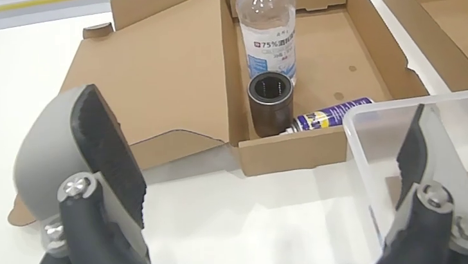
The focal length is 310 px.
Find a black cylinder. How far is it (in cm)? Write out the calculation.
Location: (270, 102)
Edge pixels: (249, 107), (292, 100)
Span in pixels = √((292 - 249)² + (107 - 100)²) = 44 px
Real span ≈ 4.8 cm
Depth = focal length × real span / span in pixels = 310 × 4.8 / 44 = 33.8 cm
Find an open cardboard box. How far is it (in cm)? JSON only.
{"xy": [328, 149], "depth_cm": 32.9}
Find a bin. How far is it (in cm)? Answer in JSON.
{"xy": [361, 122], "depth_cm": 28.6}
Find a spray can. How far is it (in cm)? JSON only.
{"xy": [326, 116], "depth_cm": 34.2}
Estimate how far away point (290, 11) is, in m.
0.34
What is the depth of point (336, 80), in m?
0.43
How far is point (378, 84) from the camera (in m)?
0.42
